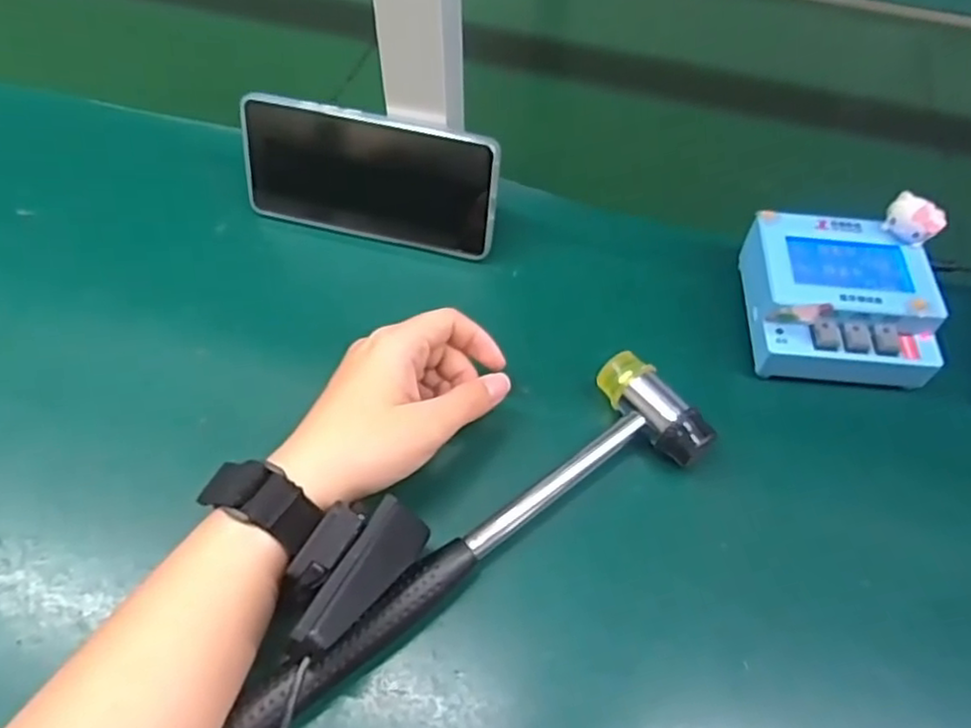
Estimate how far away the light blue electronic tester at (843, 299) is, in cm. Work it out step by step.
Opposite edges: (744, 304), (946, 306)
Real span ≈ 12.3 cm
Span in pixels = √((946 − 744)² + (306 − 304)²) = 202 px
Focal length ≈ 690 px
Depth = focal length × real span ÷ span in pixels = 690 × 12.3 ÷ 202 = 42.0 cm
